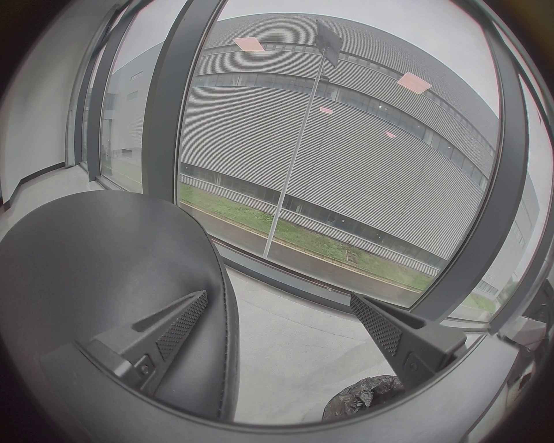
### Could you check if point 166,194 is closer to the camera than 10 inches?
no

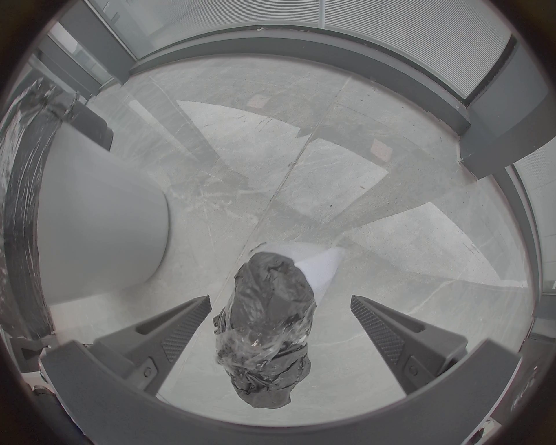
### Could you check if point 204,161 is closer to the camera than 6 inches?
no

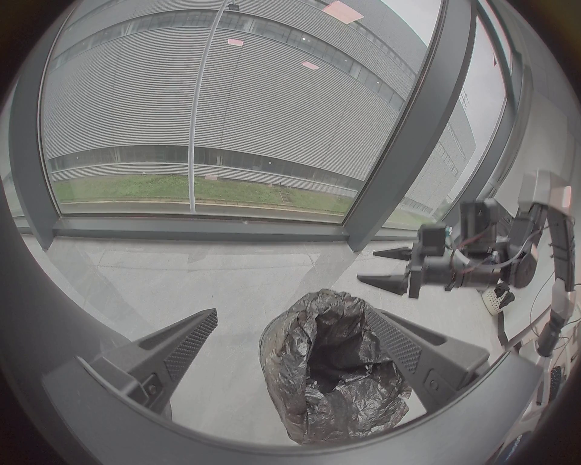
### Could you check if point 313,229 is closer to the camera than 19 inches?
no

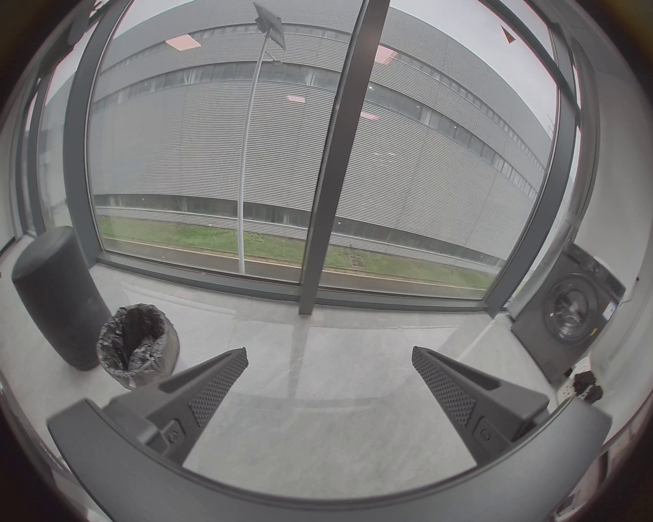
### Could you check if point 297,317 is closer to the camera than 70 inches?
yes

